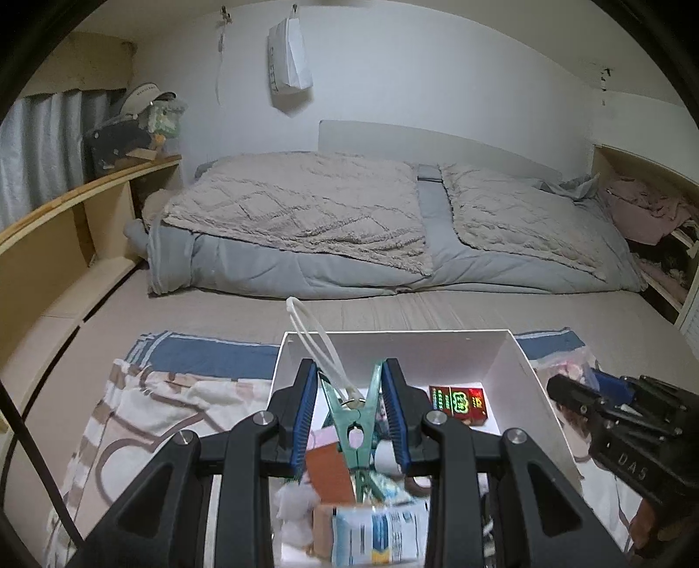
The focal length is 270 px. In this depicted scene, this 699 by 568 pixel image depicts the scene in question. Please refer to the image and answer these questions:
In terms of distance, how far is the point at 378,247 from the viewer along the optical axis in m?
0.632

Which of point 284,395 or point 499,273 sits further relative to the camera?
point 499,273

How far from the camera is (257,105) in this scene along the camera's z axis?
0.746m

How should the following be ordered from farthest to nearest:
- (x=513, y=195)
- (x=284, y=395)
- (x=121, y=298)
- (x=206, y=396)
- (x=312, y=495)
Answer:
(x=513, y=195) → (x=121, y=298) → (x=206, y=396) → (x=312, y=495) → (x=284, y=395)

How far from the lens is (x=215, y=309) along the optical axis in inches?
21.72

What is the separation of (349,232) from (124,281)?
674mm

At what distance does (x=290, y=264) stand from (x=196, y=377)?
0.336 m

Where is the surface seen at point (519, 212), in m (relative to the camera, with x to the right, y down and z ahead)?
(0.540, -0.274, 0.685)

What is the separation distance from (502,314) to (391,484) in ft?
1.664

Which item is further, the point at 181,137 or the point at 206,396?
the point at 181,137

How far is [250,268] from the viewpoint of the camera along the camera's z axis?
0.583m

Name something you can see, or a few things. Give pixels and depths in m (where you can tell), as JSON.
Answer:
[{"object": "red packet", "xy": [459, 399], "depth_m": 0.343}, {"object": "blue-and-white packet", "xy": [379, 531]}, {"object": "open white box", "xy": [394, 354]}, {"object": "wooden shelf", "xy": [64, 206]}, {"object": "green clothes clip", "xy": [357, 419], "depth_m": 0.104}, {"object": "orange card", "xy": [330, 469], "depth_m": 0.256}]

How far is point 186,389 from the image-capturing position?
32.9cm

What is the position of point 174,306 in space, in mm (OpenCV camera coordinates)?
(-403, 17, 536)

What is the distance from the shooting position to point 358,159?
2.566ft

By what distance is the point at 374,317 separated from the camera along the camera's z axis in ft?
1.889

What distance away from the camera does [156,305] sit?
0.528 m

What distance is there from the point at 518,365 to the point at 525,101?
3.821 feet
